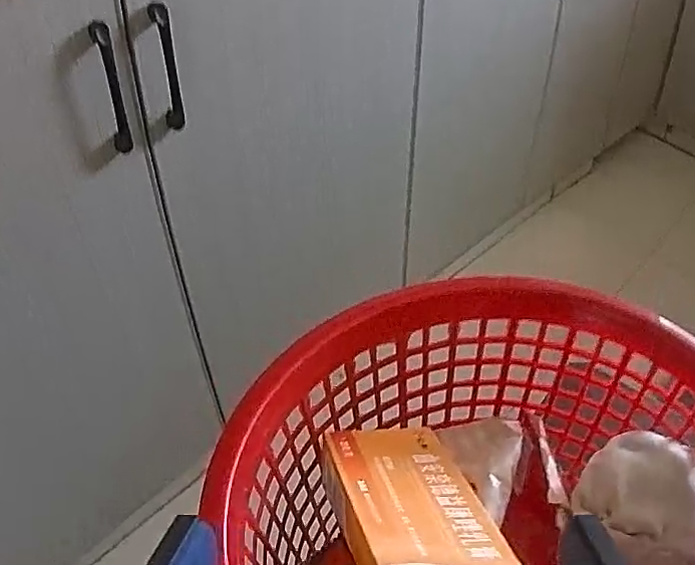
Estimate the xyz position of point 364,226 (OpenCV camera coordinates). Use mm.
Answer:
(24, -80, 875)

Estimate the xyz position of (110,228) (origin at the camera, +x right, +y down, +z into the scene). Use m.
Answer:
(-0.226, -0.056, 0.559)

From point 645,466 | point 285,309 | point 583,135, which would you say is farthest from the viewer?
point 583,135

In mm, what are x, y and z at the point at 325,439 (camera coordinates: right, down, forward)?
(-9, 59, 230)

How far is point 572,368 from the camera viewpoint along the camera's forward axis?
0.250m

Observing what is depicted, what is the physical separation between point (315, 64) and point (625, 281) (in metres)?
0.853

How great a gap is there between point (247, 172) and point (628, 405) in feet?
1.667

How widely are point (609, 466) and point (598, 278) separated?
42.57 inches

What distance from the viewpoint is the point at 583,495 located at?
20.1 cm

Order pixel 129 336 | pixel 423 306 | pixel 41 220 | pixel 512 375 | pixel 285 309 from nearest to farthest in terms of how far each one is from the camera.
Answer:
1. pixel 423 306
2. pixel 512 375
3. pixel 41 220
4. pixel 129 336
5. pixel 285 309

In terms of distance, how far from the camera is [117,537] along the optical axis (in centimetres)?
78.9

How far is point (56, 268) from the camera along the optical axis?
531 millimetres

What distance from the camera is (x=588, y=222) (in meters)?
1.332

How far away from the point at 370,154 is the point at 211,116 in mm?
276

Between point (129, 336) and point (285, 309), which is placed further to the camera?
point (285, 309)

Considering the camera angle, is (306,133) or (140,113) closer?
(140,113)

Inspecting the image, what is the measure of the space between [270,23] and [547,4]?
0.573 meters

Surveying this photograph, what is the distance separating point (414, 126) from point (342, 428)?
0.667 metres

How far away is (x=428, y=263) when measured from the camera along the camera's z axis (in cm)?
108.4

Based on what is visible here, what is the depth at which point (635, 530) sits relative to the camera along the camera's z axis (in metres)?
0.187

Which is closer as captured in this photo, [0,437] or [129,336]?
[0,437]

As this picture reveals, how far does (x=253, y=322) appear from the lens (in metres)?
0.798

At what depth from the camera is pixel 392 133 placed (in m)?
0.815
